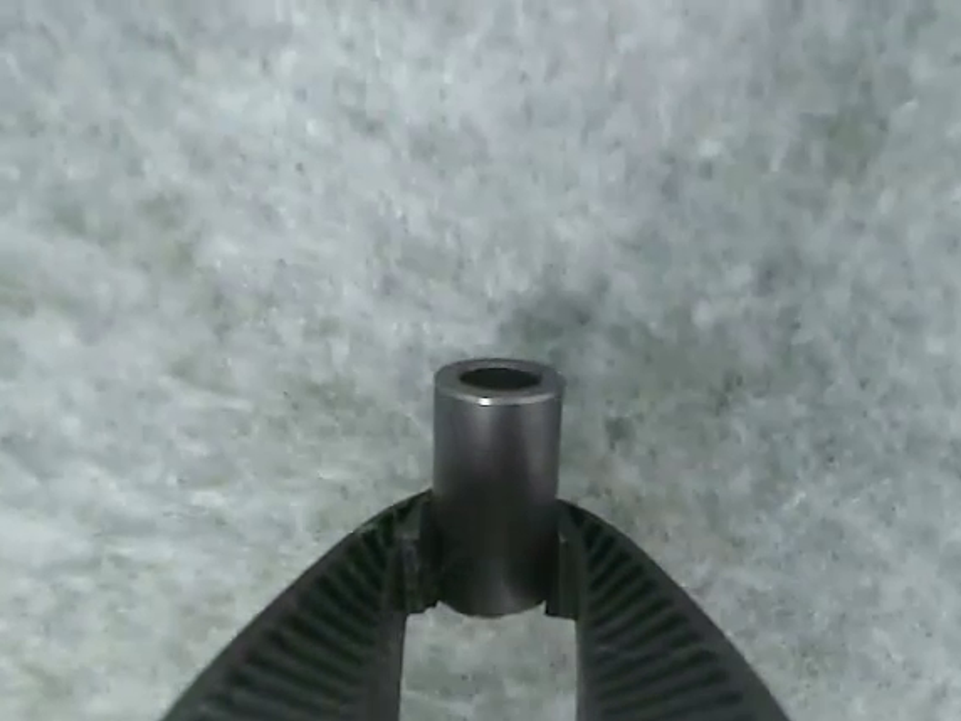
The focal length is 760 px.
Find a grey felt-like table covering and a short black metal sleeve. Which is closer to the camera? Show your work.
Grey felt-like table covering: pixel (797, 197), depth: about 13.4 cm
Short black metal sleeve: pixel (498, 468), depth: about 11.1 cm
Comparison: 11.1 < 13.4
Closer to the camera: short black metal sleeve
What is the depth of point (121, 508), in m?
0.129
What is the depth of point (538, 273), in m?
0.132
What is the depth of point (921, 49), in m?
0.133
